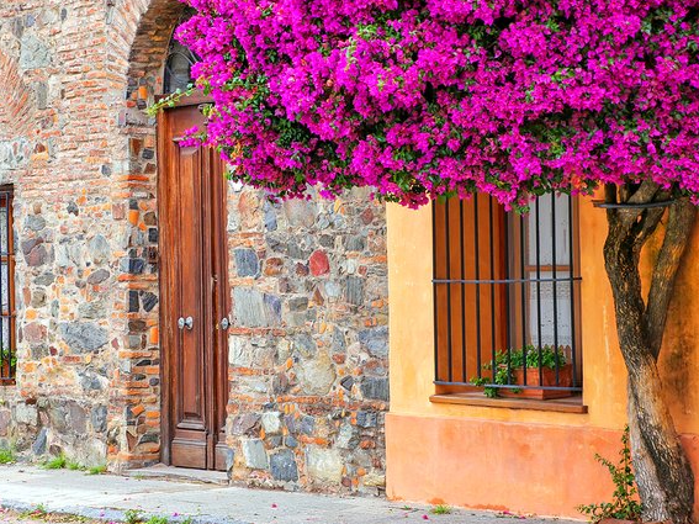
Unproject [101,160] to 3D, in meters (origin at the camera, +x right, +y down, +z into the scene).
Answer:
(-2.08, -0.85, 12.17)

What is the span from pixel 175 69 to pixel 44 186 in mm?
1556

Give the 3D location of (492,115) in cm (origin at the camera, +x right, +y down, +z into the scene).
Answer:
(71, -73, 720)

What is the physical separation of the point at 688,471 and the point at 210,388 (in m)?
4.59

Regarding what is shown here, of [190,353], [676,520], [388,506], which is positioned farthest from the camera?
[190,353]

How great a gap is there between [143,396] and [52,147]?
2.32 metres

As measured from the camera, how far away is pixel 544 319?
9.62m

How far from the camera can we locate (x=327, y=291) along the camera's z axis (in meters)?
10.5

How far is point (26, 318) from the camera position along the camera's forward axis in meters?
12.8

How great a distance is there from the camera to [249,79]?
7892 millimetres

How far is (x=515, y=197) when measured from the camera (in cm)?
751

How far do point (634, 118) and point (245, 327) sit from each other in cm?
473

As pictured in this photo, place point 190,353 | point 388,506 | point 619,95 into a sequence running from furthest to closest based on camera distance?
point 190,353
point 388,506
point 619,95

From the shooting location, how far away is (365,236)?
33.8ft

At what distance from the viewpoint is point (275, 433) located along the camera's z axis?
1079cm

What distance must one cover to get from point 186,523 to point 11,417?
4.00 meters

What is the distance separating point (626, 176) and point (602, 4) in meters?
1.03

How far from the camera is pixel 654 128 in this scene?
6959 mm

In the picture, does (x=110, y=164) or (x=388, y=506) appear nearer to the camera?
(x=388, y=506)

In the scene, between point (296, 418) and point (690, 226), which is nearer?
point (690, 226)

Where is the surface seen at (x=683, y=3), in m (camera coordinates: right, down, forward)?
(1.60, -1.24, 6.91)

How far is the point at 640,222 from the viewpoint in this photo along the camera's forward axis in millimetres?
8234
